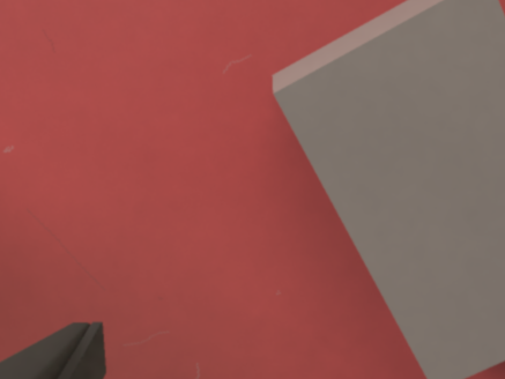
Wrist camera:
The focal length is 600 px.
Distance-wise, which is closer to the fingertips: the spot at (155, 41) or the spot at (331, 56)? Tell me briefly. The spot at (331, 56).
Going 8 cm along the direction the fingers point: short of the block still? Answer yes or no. no
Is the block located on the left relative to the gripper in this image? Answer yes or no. no
